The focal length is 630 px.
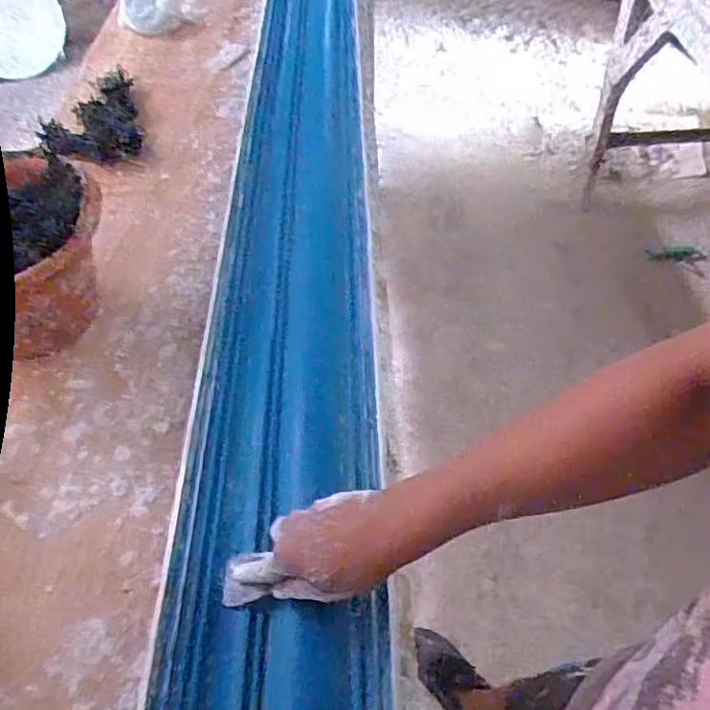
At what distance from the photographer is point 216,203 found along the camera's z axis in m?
1.002

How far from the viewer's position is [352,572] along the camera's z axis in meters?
0.460

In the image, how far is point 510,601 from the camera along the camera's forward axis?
1404 mm

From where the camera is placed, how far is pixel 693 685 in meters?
0.292

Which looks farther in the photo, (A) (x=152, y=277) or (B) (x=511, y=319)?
(B) (x=511, y=319)

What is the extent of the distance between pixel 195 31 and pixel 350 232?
2.675 ft

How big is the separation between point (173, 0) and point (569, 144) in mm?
1728

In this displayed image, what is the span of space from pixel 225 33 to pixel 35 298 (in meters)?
0.897

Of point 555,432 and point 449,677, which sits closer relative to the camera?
point 555,432

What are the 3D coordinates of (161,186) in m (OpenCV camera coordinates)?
(-0.317, -0.277, 1.038)

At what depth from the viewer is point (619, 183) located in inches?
91.13

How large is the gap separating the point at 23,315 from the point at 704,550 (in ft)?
4.647

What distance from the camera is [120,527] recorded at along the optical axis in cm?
65.0

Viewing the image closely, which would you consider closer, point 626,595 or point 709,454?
point 709,454

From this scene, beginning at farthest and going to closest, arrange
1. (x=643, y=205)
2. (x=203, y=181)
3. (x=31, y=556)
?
1. (x=643, y=205)
2. (x=203, y=181)
3. (x=31, y=556)

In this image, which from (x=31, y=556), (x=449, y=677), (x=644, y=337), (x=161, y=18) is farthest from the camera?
(x=644, y=337)

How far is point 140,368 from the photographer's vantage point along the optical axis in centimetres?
78.5

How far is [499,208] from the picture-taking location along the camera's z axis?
2.191 metres

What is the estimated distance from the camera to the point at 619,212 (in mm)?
2270

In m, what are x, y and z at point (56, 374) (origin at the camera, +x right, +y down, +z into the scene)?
(-0.371, 0.024, 0.789)

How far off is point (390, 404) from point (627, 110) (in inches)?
67.91

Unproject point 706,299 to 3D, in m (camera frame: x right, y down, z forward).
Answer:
(1.113, -0.177, 2.006)

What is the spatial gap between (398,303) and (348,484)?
125.1 cm
